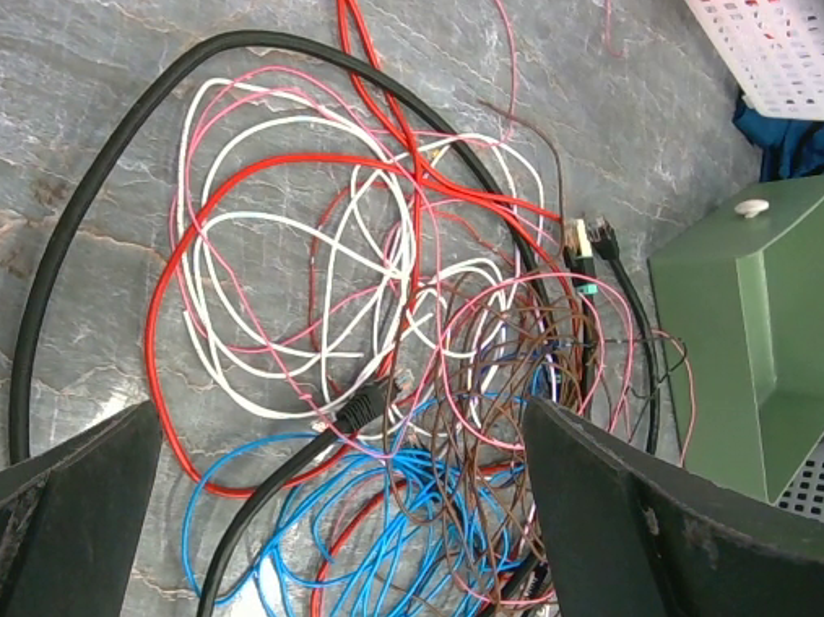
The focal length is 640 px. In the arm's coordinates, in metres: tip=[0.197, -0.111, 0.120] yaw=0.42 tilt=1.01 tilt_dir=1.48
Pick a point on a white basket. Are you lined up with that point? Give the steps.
White basket: at (772, 21)
Spot straight below the gripper: (162, 379)
Gap right in the picture ≈ 0.380 m
Gap up in the picture ≈ 0.207 m
Picture right, in the arm's axes = (cos(yaw), sin(yaw)) = (cos(0.42), sin(0.42)) = (0.913, 0.408)
Picture up, in the arm's axes = (-sin(yaw), cos(yaw)) = (-0.408, 0.913)
Move = gap right × picture right + gap up × picture up = 0.380 × (0.913, 0.408) + 0.207 × (-0.408, 0.913) = (0.262, 0.344) m
Target = tip + move = (0.197, -0.111) + (0.262, 0.344) = (0.459, 0.233) m
Length of the move = √(0.262² + 0.344²) = 0.432 m
Lined up (within 0.02 m)? 0.432 ≥ 0.02, so no
